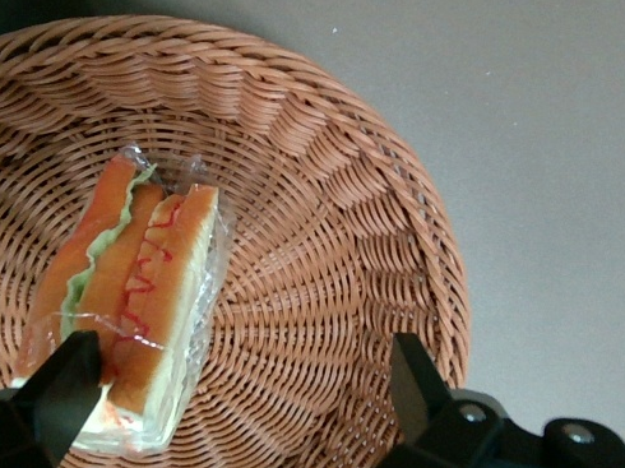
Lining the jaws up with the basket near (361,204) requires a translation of 0.049 m right and 0.029 m up.
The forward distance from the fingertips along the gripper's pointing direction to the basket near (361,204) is 0.085 m.
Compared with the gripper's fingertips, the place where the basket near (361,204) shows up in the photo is higher.
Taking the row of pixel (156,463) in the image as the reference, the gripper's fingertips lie above it.
